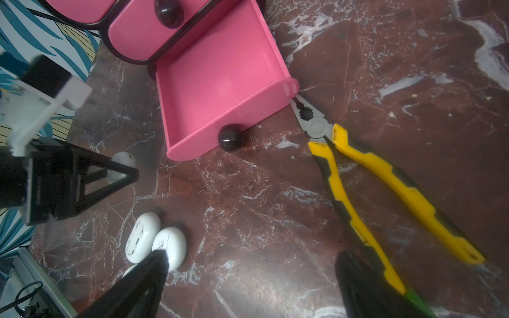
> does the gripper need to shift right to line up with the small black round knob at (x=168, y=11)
no
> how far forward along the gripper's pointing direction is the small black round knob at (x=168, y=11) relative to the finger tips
175 millimeters
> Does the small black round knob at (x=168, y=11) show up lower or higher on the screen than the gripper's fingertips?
higher
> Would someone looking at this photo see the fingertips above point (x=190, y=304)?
yes
